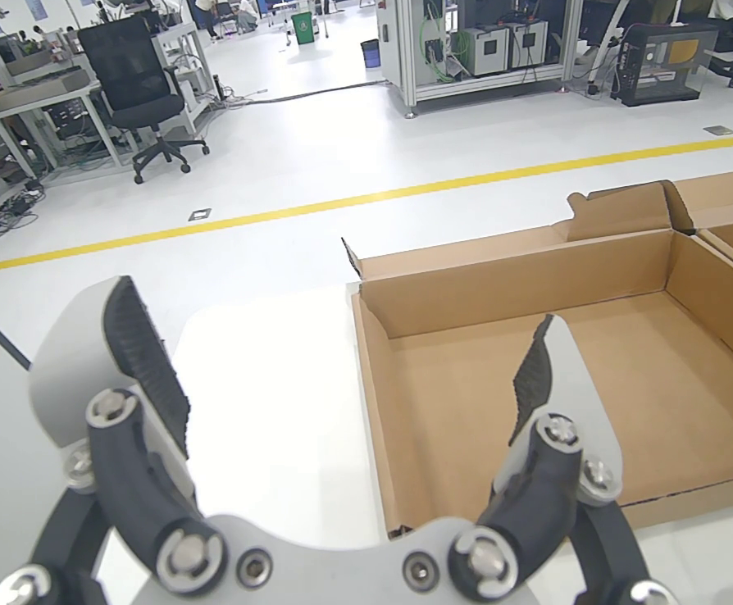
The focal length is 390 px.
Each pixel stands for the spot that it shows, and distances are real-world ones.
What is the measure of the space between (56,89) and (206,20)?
3611 mm

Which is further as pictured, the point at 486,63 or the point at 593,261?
the point at 486,63

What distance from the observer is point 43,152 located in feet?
10.31

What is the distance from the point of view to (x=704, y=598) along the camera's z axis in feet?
0.73

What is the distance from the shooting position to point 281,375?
401mm

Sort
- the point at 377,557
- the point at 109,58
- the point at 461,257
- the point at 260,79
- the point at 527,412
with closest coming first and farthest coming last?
the point at 377,557
the point at 527,412
the point at 461,257
the point at 109,58
the point at 260,79

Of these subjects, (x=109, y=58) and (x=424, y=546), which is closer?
(x=424, y=546)

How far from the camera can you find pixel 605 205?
48.9 centimetres

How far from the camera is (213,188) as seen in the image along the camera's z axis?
245.6cm

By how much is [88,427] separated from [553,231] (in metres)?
0.66

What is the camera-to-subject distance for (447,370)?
0.37 m

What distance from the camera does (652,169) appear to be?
1.96 m

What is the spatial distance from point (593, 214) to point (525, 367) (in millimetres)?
489

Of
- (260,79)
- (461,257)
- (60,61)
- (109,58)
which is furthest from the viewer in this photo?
(260,79)

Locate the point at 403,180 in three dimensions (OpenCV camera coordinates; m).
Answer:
(0.207, -0.676, 2.187)

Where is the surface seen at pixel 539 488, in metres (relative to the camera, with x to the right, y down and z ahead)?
(0.031, 0.034, 0.073)

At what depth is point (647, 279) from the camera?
0.40m

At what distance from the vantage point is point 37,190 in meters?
2.86

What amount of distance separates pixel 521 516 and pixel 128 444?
75 mm

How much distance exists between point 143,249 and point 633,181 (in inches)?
97.70

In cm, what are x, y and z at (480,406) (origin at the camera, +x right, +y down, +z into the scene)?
(9.5, 8.7, 33.7)

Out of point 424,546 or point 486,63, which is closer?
point 424,546

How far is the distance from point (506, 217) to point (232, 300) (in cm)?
126.3
